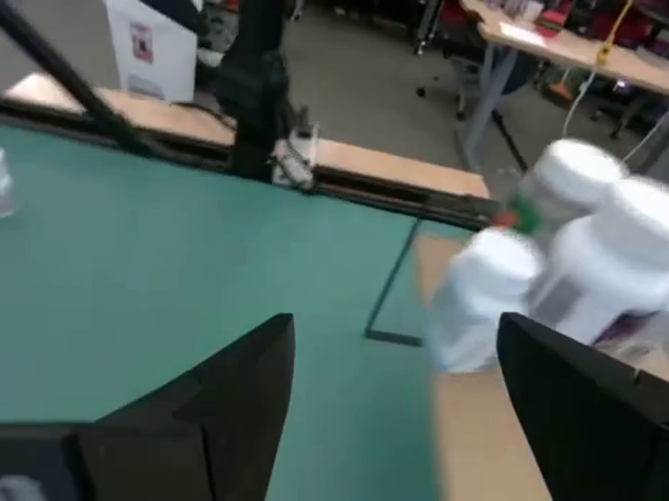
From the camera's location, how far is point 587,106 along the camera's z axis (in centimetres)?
399.9

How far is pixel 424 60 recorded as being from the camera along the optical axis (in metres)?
3.890

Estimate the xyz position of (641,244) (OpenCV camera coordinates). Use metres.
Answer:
(0.147, -0.003, 0.208)

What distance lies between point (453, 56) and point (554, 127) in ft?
3.250

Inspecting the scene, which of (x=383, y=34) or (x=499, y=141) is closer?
(x=499, y=141)

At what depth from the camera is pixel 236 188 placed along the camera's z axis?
58.7 cm

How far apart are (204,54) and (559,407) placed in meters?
2.805

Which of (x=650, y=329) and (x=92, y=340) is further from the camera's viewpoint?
(x=92, y=340)

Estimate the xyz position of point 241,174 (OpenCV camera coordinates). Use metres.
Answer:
(-0.122, -0.101, 0.603)

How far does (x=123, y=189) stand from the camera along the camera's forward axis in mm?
534

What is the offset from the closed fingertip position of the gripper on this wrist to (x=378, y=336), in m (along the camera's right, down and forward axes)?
(0.031, 0.070, 0.357)

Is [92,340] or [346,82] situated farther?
[346,82]

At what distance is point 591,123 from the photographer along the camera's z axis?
147.92 inches

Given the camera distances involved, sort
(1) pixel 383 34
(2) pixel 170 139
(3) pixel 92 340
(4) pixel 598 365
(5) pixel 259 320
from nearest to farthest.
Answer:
1. (4) pixel 598 365
2. (3) pixel 92 340
3. (5) pixel 259 320
4. (2) pixel 170 139
5. (1) pixel 383 34

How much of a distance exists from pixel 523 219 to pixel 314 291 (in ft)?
0.849

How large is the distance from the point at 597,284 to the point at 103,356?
1.219 feet

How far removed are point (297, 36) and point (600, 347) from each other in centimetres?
382.2

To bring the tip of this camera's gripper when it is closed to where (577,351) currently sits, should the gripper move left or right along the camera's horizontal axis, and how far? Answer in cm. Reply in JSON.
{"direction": "right", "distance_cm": 3.0}

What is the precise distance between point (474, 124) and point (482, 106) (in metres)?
0.118

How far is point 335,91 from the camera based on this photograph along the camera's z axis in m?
3.033

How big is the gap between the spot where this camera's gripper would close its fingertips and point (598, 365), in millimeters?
46

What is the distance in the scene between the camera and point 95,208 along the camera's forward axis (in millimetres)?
504

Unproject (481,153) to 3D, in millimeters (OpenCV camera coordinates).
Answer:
(951, -626, 2873)

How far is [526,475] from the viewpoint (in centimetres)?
23.2

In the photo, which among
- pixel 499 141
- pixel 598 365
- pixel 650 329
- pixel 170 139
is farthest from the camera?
pixel 499 141

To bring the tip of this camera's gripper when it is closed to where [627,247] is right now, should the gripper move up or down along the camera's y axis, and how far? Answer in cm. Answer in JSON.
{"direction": "up", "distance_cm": 2.1}

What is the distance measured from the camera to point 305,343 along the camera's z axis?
44.0cm
